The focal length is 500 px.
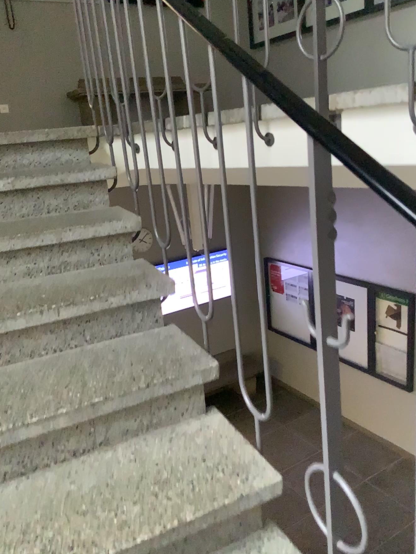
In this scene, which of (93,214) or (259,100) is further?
(93,214)

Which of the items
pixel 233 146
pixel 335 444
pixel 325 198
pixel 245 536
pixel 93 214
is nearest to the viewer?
pixel 325 198

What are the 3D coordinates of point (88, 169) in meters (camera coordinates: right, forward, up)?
(-0.48, 2.03, 0.43)

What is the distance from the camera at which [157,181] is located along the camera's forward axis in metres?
1.82

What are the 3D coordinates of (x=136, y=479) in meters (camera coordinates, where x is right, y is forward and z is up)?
(-0.17, 1.17, -0.47)

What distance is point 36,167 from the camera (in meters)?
2.05

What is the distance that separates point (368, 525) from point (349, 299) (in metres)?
0.42

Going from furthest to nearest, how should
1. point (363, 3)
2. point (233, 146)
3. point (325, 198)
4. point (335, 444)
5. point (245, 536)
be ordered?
point (233, 146) → point (363, 3) → point (245, 536) → point (335, 444) → point (325, 198)

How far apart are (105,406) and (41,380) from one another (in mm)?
200

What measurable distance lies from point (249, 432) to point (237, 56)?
911 mm

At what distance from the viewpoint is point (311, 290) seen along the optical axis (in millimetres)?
921

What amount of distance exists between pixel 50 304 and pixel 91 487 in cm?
54

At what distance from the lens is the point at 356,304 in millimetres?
886

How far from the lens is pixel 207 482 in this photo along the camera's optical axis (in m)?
1.14

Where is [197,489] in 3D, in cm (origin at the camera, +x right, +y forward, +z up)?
(-2, 112, -47)

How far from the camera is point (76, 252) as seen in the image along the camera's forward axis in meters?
1.75

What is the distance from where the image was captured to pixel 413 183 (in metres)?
1.44

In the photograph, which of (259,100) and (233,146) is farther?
(233,146)

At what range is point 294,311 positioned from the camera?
1.00 metres

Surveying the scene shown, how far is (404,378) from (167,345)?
833 mm

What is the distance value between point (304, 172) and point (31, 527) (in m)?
1.29

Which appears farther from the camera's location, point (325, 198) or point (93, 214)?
point (93, 214)

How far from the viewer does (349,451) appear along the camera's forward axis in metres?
0.95
